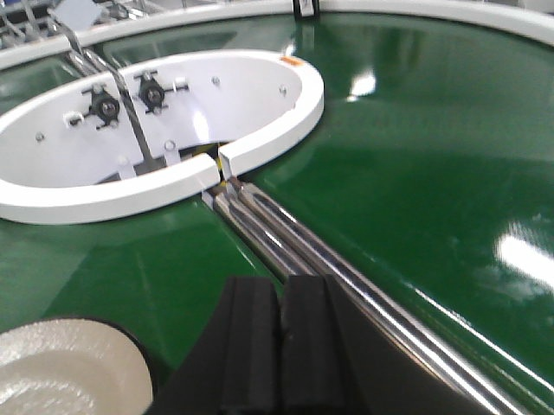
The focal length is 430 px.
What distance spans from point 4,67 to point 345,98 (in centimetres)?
106.4

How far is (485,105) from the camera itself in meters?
0.709

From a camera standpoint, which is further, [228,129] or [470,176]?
[228,129]

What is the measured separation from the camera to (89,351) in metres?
0.362

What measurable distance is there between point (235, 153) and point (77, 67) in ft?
2.704

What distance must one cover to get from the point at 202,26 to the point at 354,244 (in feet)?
3.717

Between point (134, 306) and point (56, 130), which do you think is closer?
point (134, 306)

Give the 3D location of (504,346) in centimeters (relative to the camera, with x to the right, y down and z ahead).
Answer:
(18.9, 12.8, 36.5)

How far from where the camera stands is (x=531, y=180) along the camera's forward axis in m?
0.534

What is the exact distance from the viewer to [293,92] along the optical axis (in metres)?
0.870

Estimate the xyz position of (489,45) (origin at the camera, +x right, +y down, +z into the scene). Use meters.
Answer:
(0.445, -0.317, 0.921)

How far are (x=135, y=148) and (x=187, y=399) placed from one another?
1062mm

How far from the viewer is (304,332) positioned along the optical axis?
0.094 metres

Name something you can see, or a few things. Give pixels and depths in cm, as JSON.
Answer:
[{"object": "disk", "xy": [65, 367], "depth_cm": 35.9}]

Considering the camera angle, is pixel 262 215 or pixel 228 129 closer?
pixel 262 215

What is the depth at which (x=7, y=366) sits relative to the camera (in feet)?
1.191

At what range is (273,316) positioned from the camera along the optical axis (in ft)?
0.324

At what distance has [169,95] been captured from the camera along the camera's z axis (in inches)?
40.71
